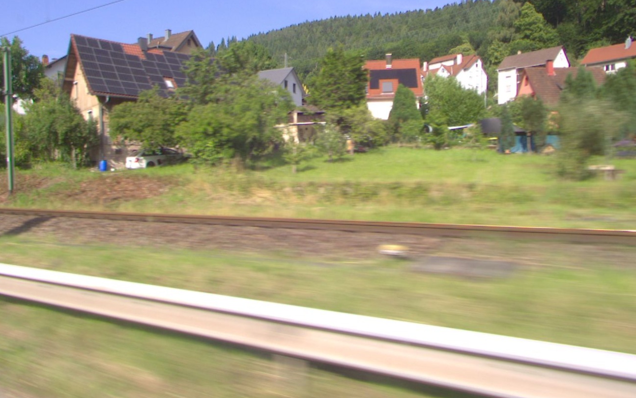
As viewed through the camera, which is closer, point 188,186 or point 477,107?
point 188,186

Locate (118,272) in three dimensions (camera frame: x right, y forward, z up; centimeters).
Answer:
(-265, 632, -94)

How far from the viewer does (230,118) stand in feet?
87.2

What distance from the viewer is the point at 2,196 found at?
23.8m

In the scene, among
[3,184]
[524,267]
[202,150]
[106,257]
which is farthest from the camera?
[3,184]

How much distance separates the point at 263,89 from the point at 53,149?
1909 centimetres

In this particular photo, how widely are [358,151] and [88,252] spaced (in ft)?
95.6

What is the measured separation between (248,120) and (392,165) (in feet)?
27.7

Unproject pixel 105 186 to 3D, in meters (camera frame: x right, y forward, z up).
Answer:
(-9.57, 21.32, 0.54)

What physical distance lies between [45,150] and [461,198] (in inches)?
1306

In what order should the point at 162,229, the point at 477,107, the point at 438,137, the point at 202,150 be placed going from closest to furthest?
the point at 162,229 < the point at 202,150 < the point at 438,137 < the point at 477,107

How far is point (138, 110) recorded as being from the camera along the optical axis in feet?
94.6

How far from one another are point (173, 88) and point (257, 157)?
8.83 meters

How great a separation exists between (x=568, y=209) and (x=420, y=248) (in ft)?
25.1

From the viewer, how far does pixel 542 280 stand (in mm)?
5240

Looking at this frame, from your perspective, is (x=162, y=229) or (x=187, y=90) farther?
(x=187, y=90)

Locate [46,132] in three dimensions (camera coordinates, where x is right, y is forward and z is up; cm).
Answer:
(-1741, 3018, 410)

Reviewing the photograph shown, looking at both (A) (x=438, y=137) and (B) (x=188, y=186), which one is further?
(A) (x=438, y=137)

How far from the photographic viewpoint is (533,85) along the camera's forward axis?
56.8 m

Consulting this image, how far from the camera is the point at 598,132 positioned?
1665 cm

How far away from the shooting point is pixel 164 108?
2968cm

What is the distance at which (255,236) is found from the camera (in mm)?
8437

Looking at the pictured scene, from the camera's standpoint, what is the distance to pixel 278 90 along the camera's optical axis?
1092 inches
